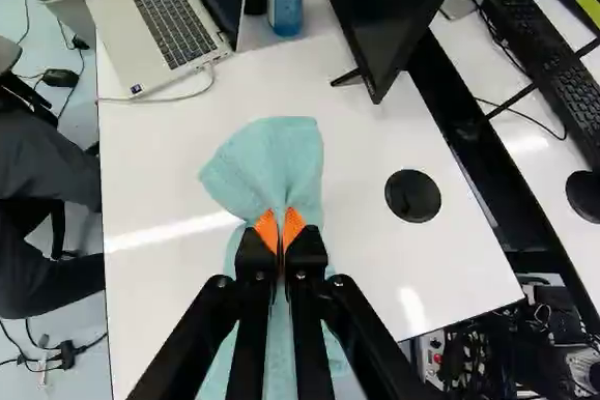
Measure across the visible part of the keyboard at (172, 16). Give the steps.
True size: about 9.9 cm
Opposite edges: (150, 29), (191, 7)
Size in pixels = sqrt((191 - 150)^2 + (29 - 7)^2) = 47 px
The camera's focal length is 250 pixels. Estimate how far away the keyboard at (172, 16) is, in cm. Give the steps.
Depth = focal length * true size / size in pixels = 250 * 9.9 / 47 = 52.7 cm
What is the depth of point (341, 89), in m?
0.475
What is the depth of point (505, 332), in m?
0.829
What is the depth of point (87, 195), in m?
0.665
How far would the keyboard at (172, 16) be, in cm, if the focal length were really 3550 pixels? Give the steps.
Depth = focal length * true size / size in pixels = 3550 * 9.9 / 47 = 747.8 cm
